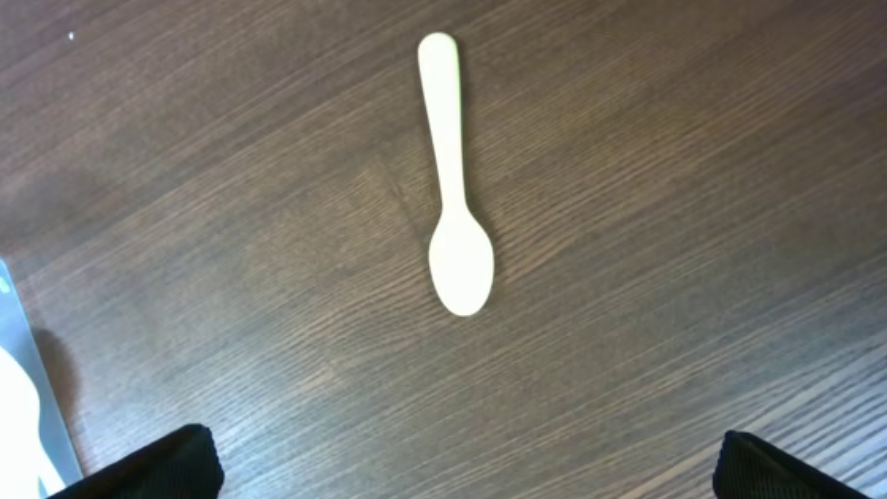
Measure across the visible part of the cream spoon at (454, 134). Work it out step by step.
Real size ≈ 15.8 cm
Edges: (449, 34), (464, 316)
Size in the image = √((464 − 449)² + (316 − 34)²) = 282 px
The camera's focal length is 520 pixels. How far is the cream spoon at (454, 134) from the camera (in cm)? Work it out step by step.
Depth = focal length × real size ÷ size in the image = 520 × 15.8 ÷ 282 = 29.1 cm
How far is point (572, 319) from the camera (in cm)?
26.8
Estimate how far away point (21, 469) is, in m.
0.279
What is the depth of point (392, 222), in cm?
28.6
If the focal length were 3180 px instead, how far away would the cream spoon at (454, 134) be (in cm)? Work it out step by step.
Depth = focal length × real size ÷ size in the image = 3180 × 15.8 ÷ 282 = 178.2 cm
